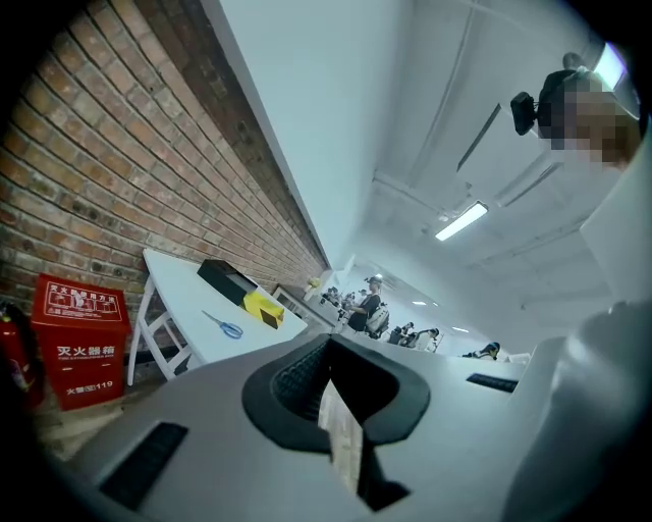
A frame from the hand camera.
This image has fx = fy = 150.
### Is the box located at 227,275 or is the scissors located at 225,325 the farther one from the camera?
box

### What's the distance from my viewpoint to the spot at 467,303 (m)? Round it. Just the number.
3.00

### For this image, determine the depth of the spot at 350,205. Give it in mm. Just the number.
2006

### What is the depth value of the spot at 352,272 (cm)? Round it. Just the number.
473

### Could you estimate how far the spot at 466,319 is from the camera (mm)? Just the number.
3006

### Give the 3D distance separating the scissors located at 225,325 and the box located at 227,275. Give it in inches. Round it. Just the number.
12

